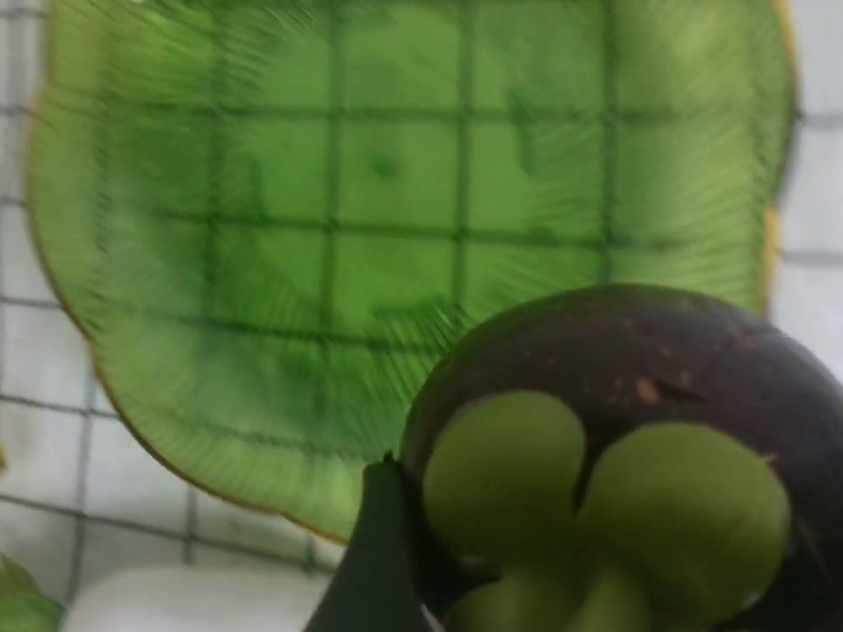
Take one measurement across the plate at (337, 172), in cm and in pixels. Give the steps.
Real size ≈ 25.2 cm
Edge pixels: (47, 270), (769, 270)
Size in pixels = 769 - 47 = 722 px
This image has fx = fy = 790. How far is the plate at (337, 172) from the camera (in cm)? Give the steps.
Distance from the camera = focal length × real size / size in pixels = 790 × 25.2 / 722 = 27.6 cm
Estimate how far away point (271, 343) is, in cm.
30.8
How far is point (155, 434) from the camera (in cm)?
28.4
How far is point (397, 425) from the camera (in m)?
0.286
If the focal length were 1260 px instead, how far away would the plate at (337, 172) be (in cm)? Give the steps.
Distance from the camera = focal length × real size / size in pixels = 1260 × 25.2 / 722 = 44.0 cm
